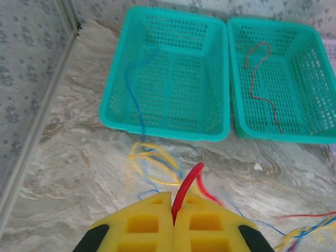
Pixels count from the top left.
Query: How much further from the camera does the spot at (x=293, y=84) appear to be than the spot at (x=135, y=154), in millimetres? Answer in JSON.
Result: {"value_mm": 122}
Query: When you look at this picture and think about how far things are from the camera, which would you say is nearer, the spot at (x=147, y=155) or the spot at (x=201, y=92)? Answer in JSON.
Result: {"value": "spot at (x=147, y=155)"}
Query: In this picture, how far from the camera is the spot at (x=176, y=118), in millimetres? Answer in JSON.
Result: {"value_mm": 527}
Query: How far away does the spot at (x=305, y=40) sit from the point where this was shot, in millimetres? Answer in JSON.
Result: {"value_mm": 581}
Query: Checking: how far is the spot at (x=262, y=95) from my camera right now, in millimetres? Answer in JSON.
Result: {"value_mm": 583}
